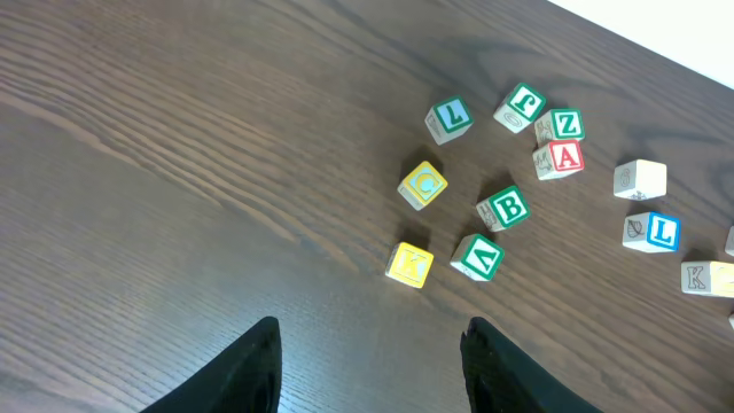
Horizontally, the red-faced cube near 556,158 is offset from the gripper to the right.
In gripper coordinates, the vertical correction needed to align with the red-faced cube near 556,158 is 3.8cm down.
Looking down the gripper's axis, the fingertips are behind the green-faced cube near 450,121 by 26.3cm.
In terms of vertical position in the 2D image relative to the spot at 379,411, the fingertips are further up.
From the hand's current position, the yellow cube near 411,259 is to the right.
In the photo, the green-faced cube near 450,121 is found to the right of the gripper.
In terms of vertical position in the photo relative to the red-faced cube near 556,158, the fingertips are further down.
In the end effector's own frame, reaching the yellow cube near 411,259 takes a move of 3.4cm right, 10.3cm down and 18.8cm forward.
